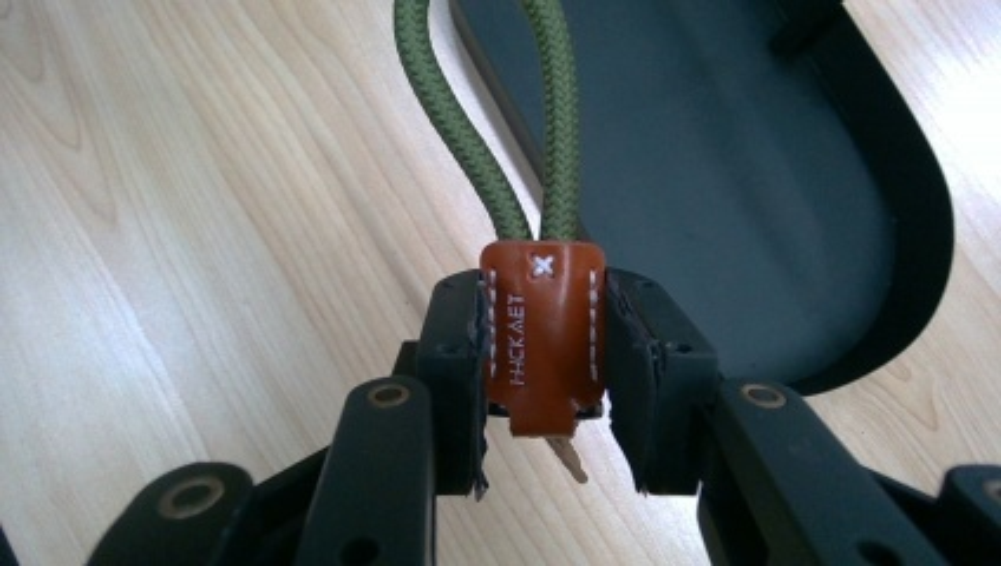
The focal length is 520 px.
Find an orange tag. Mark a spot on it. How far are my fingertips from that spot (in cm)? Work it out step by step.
Where the fingertips would meet: at (540, 312), depth: about 11.2 cm
Orange tag: at (544, 277), depth: about 9.5 cm
Ahead = object depth - fingertip depth = 9.5 - 11.2 = -1.7 cm
Right of the fingertips: about -0.1 cm
Down from the fingertips: about -0.8 cm
Total distance = sqrt(ahead^2 + right^2 + down^2) = sqrt((-1.7)^2 + (-0.1)^2 + (-0.8)^2) = 1.9 cm
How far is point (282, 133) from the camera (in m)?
0.244
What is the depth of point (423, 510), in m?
0.051
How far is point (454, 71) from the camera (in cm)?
25.0
